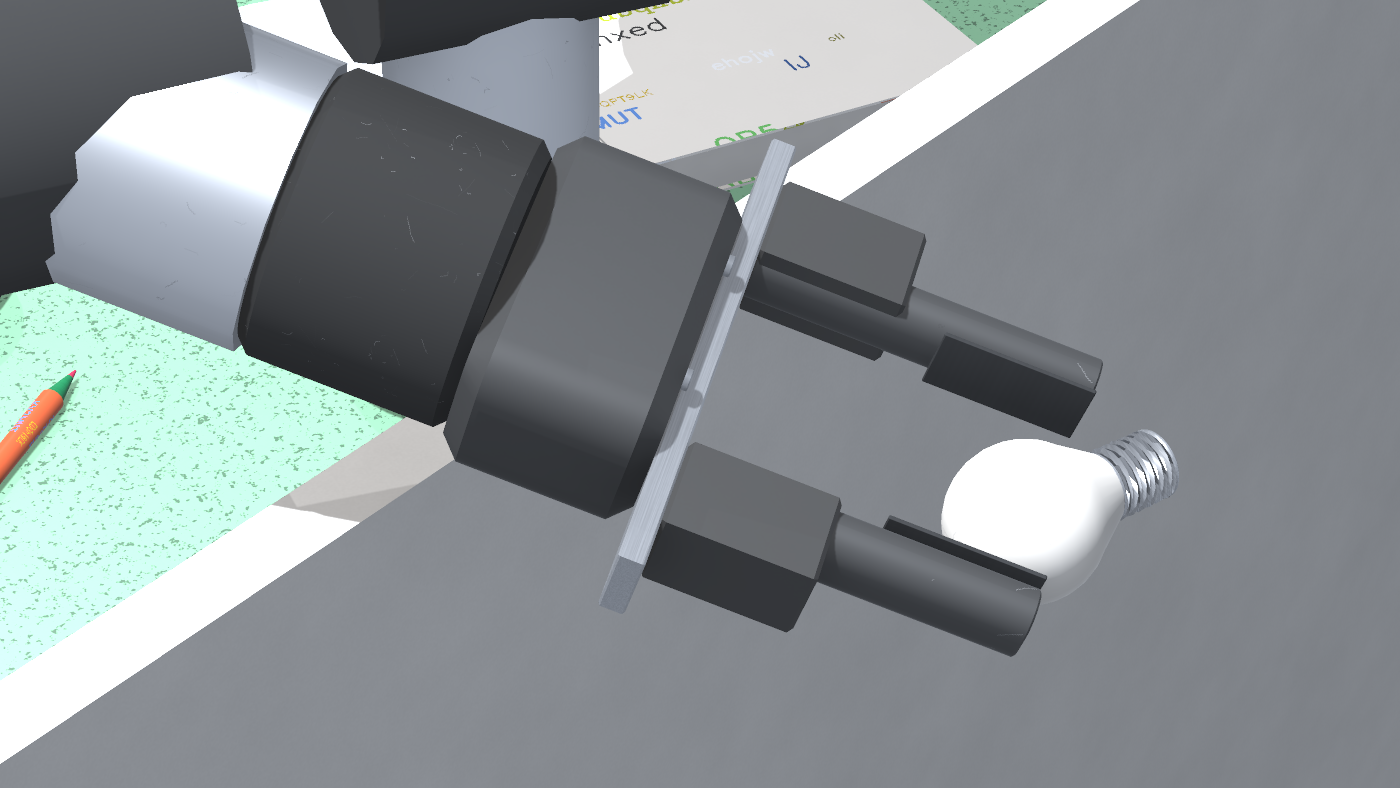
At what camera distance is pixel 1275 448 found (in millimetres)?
1168

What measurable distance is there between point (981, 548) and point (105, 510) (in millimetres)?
384

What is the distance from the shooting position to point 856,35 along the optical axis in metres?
1.221

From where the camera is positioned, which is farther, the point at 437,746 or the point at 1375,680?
the point at 1375,680

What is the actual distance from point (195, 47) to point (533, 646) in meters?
0.199

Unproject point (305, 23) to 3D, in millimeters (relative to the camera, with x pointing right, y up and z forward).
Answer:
(-144, 135, 1221)

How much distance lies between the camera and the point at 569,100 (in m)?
1.020

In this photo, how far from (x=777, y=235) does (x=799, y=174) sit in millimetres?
132

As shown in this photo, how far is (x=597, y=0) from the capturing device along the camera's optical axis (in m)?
0.997

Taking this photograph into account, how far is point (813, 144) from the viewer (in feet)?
3.875

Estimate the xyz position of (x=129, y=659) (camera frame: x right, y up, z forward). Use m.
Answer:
(-0.122, -0.057, 0.716)

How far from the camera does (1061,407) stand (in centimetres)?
75.4

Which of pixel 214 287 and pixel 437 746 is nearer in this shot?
pixel 214 287

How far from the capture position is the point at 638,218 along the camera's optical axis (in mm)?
729

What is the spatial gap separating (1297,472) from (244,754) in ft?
1.781

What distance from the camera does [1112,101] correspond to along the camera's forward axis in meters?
0.969

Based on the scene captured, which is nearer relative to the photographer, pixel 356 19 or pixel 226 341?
pixel 226 341
